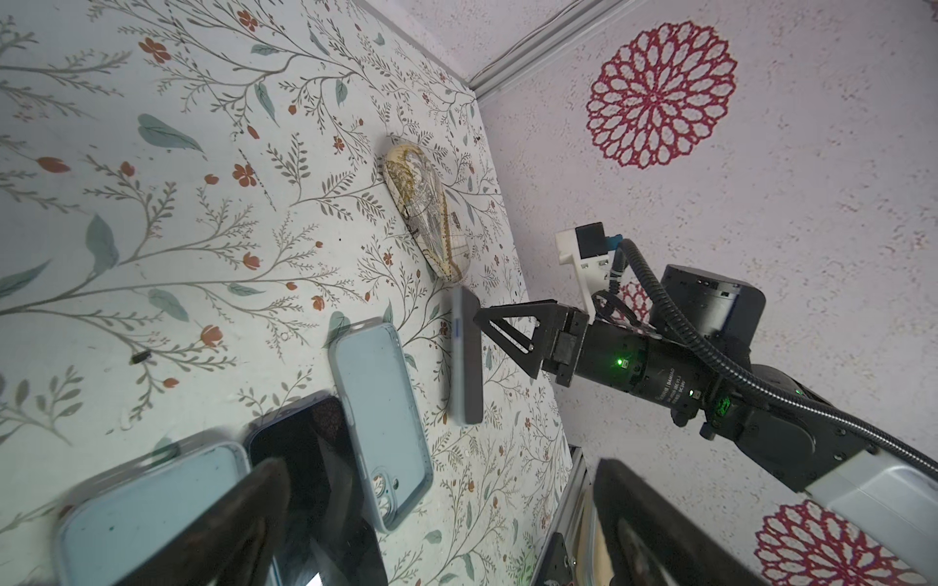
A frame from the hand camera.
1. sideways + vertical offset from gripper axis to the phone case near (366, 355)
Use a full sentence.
It's 2.7 inches left and 3.3 inches down in the gripper's frame.
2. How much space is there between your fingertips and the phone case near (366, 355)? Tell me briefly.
roughly 7.7 inches
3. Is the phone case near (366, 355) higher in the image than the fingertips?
Yes.
